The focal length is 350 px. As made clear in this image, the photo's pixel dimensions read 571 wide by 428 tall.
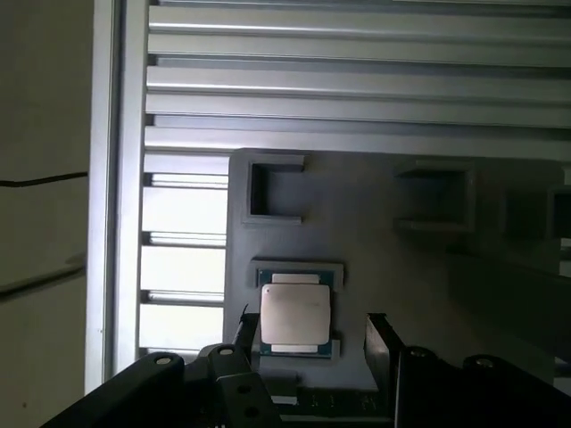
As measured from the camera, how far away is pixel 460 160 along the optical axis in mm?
228

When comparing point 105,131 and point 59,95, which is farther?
point 59,95

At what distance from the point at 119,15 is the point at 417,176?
0.728 ft

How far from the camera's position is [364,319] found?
0.752 ft

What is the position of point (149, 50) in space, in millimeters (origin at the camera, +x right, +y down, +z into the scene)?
(-91, -112, 232)

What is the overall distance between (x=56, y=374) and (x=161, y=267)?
3.728 feet

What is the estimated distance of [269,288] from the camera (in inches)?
8.44

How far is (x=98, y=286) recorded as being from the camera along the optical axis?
23.7 centimetres

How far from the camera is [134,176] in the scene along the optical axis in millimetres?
235

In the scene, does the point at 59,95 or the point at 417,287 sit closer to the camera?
the point at 417,287

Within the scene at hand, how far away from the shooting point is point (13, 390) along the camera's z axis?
1.083 meters

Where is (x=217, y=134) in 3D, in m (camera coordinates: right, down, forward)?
(-0.046, -0.056, 0.233)

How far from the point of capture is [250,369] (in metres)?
0.102

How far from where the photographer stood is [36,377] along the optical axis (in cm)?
107.7

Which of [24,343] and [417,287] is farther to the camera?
[24,343]

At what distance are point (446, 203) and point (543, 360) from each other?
0.413ft

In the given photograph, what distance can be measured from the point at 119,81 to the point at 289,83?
4.53 inches

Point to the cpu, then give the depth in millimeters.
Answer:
(294,316), 214 millimeters
